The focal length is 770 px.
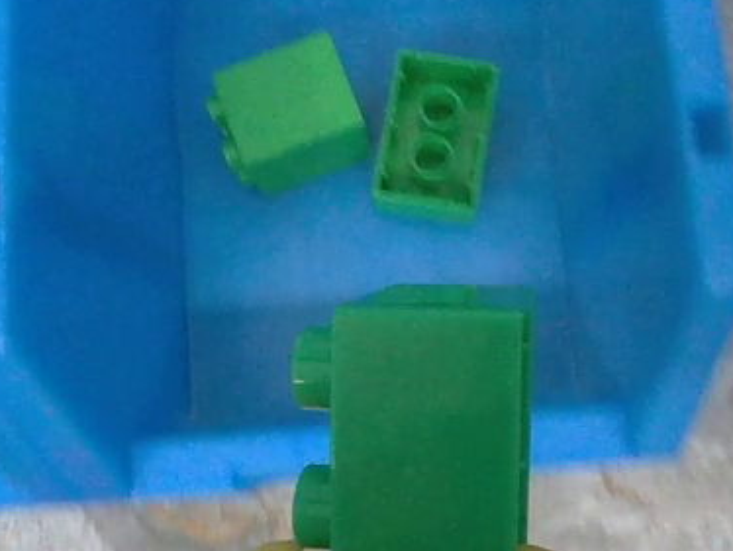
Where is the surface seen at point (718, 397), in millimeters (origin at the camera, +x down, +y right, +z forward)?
(40, 115, 242)

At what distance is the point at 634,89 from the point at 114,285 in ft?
0.448

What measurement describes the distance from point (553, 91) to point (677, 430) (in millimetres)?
124

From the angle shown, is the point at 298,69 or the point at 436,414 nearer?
the point at 436,414

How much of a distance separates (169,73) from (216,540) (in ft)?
0.511

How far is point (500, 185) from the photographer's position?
0.256 m

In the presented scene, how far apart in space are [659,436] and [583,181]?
0.078 m

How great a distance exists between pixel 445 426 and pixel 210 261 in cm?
19.8

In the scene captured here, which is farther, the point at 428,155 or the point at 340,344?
the point at 428,155

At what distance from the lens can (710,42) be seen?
0.148 m

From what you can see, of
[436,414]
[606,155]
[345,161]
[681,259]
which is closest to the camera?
[436,414]

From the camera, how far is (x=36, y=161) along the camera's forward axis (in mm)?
166

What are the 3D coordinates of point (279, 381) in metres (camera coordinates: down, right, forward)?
(0.035, -0.028, 0.250)

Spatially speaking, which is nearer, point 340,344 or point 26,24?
point 340,344

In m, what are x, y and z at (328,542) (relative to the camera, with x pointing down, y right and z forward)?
(0.028, -0.004, 0.079)

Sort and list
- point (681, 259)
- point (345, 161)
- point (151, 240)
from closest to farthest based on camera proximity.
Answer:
point (681, 259) → point (151, 240) → point (345, 161)

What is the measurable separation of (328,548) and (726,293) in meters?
0.096

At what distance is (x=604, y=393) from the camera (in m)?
0.209

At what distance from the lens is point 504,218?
0.254 metres

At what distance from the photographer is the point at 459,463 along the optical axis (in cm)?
7.1

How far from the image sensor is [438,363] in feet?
0.231

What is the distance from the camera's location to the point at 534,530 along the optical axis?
23.9cm

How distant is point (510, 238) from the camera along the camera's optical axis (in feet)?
0.830
